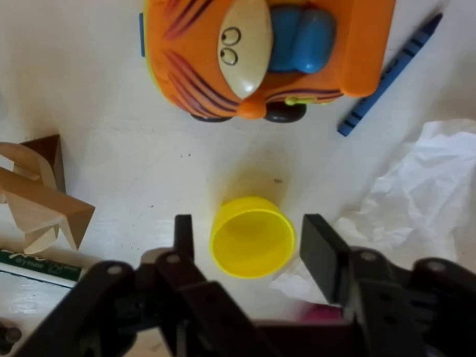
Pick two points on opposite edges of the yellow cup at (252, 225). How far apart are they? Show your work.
Actual size ≈ 6.0 cm
Endpoints: (252, 196), (252, 278)
Size in pixels = 278 − 196 = 82 px
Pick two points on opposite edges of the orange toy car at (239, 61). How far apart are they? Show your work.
Actual size ≈ 11.4 cm
Endpoints: (147, 61), (382, 61)
Size in pixels = 382 − 147 = 235 px
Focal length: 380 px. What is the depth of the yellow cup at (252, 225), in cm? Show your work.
Depth = focal length × actual size / size in pixels = 380 × 6.0 / 82 = 27.8 cm
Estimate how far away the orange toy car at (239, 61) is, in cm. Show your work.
Depth = focal length × actual size / size in pixels = 380 × 11.4 / 235 = 18.4 cm
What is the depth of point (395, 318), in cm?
8.9
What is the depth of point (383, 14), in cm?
16.9
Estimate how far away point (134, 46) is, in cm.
23.0
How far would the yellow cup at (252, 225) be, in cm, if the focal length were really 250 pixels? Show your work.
Depth = focal length × actual size / size in pixels = 250 × 6.0 / 82 = 18.3 cm
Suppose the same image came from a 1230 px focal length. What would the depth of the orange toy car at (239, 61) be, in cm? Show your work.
Depth = focal length × actual size / size in pixels = 1230 × 11.4 / 235 = 59.7 cm
